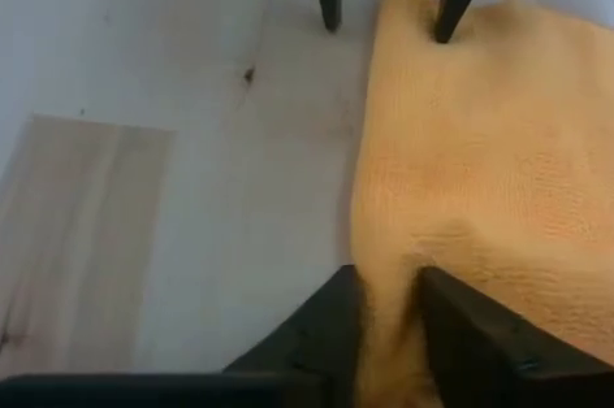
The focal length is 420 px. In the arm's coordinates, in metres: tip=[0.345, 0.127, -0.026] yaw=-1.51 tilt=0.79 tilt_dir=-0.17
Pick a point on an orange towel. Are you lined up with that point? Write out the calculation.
Orange towel: pixel (558, 179)
Where the gripper would land if lowered straight down: (389, 281)
Offset right in the picture ≈ 0.048 m
Offset up in the picture ≈ 0.030 m
Picture right, in the arm's axes = (cos(yaw), sin(yaw)) = (cos(-1.51), sin(-1.51)) = (0.061, -0.998)
Picture up, in the arm's axes = (-sin(yaw), cos(yaw)) = (0.998, 0.061)
Move = offset right * picture right + offset up * picture up = 0.048 * (0.061, -0.998) + 0.030 * (0.998, 0.061) = (0.033, -0.046) m
Target = tip + move = (0.345, 0.127) + (0.033, -0.046) = (0.378, 0.081) m
Length of the move = sqrt(0.033^2 + (-0.046)^2) = 0.057 m
Lined up (within 0.02 m)? 0.057 >= 0.02, so no
